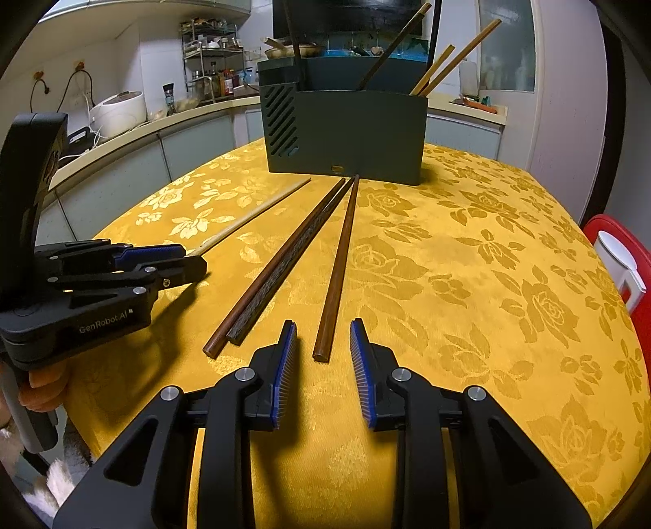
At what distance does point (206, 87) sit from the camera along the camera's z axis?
3.266ft

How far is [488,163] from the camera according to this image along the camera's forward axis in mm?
406

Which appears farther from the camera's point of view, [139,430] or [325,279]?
[325,279]

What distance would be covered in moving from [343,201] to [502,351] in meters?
0.199

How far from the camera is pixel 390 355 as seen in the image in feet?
0.300

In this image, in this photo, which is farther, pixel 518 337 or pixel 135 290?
pixel 518 337

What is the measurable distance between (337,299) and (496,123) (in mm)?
1019

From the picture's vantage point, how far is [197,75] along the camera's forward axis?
0.968m

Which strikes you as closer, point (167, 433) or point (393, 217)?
point (167, 433)

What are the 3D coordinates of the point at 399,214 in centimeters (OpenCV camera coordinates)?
(7.3, -5.1, 23.1)

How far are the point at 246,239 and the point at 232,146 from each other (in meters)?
1.108

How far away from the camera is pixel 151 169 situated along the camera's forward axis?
670 millimetres

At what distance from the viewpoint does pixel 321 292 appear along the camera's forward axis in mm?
156

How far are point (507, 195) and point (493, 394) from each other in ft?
1.032

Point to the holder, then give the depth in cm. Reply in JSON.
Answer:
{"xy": [346, 134], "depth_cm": 27.1}

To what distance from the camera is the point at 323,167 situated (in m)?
0.309

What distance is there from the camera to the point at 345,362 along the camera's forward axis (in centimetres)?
11.8

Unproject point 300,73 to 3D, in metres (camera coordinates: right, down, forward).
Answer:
(-0.027, -0.236, 0.239)
